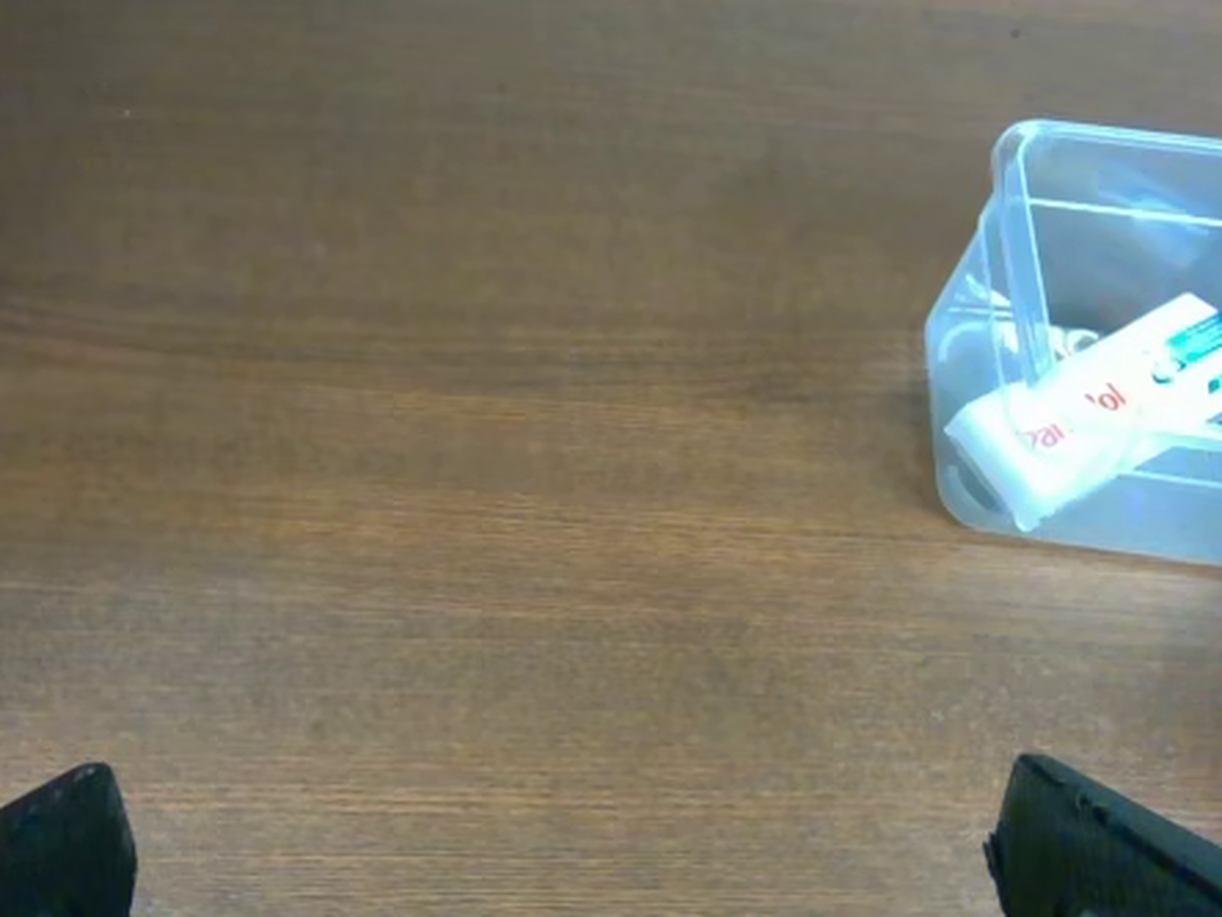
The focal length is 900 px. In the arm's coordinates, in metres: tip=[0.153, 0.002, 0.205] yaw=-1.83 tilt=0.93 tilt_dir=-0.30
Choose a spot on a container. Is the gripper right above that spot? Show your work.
Container: pixel (1135, 218)
Going straight down, the gripper lands at: (530, 903)
Error right in the image: about 0.228 m
Error up in the image: about 0.245 m
Image right, in the arm's axes = (cos(yaw), sin(yaw)) = (cos(-1.83), sin(-1.83)) = (-0.256, -0.967)
Image up, in the arm's axes = (-sin(yaw), cos(yaw)) = (0.967, -0.256)
Move = error right * image right + error up * image up = 0.228 * (-0.256, -0.967) + 0.245 * (0.967, -0.256) = (0.179, -0.283) m
Goal = tip + move = (0.153, 0.002) + (0.179, -0.283) = (0.332, -0.281) m
Length of the move = sqrt(0.179^2 + (-0.283)^2) = 0.335 m
Lined up (within 0.02 m)? 0.335 >= 0.02, so no
